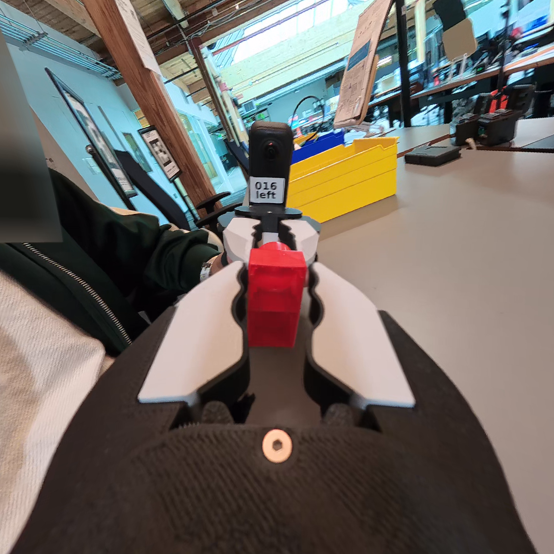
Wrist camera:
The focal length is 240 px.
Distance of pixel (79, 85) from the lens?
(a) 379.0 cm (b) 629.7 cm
(a) 379.0 cm
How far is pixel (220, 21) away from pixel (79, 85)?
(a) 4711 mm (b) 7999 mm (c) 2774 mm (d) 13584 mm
(c) 2774 mm
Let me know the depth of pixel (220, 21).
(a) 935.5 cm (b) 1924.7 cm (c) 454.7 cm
(c) 454.7 cm
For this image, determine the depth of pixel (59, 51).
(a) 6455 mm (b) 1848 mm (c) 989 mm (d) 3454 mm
(d) 3454 mm
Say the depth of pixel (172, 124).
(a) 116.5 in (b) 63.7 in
(b) 63.7 in
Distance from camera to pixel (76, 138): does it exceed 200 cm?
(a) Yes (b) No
(a) Yes
